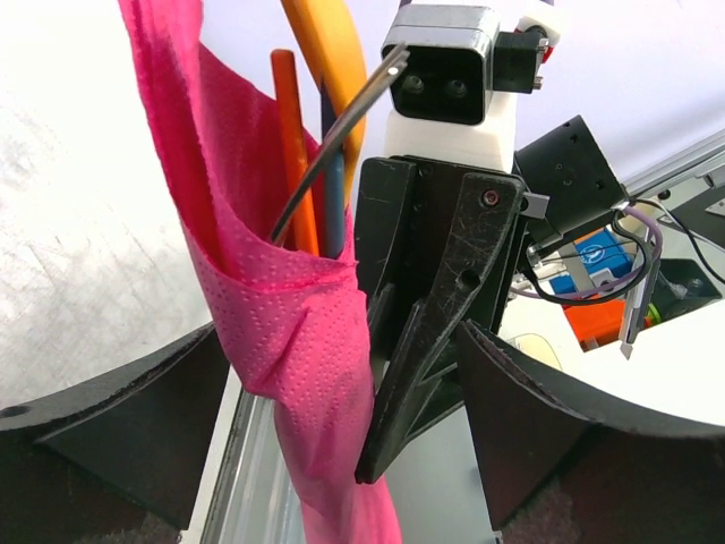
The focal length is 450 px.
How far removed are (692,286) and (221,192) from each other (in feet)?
9.660

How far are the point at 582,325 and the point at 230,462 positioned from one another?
2.672 meters

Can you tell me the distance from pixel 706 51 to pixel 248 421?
72.9 cm

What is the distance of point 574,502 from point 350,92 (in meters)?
0.079

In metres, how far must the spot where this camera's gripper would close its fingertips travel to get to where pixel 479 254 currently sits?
0.060

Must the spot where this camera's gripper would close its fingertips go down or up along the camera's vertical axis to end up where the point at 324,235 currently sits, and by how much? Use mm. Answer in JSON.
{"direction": "up", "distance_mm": 26}

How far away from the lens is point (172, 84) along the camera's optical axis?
0.067 metres

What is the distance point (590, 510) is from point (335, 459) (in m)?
0.071

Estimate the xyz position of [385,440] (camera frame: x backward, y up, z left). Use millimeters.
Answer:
(-152, -56, -9)

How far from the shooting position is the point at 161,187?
1.393 ft

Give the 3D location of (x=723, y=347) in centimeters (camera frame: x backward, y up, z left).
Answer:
(-218.0, -34.8, -179.9)

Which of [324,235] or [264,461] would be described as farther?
[264,461]

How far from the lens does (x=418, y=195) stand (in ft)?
0.636

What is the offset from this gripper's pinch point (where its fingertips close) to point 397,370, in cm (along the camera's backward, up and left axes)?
(-1.1, -1.6, -1.8)

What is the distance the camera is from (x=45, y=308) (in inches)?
10.99

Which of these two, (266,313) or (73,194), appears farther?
(73,194)

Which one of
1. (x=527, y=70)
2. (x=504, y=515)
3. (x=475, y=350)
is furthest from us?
(x=527, y=70)

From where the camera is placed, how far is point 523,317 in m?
2.771

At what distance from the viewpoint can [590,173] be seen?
0.779ft

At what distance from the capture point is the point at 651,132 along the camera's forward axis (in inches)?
25.91

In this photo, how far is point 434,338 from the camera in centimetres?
16.4

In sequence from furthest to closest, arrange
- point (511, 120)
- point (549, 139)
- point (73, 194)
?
point (73, 194)
point (549, 139)
point (511, 120)

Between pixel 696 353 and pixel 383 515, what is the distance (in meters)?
2.682

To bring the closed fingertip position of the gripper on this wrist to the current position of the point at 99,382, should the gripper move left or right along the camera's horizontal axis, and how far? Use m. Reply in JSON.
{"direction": "left", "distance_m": 0.049}

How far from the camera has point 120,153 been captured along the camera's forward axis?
399mm

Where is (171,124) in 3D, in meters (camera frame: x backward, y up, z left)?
(-0.070, 0.024, 0.030)

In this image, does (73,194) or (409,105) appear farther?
(73,194)
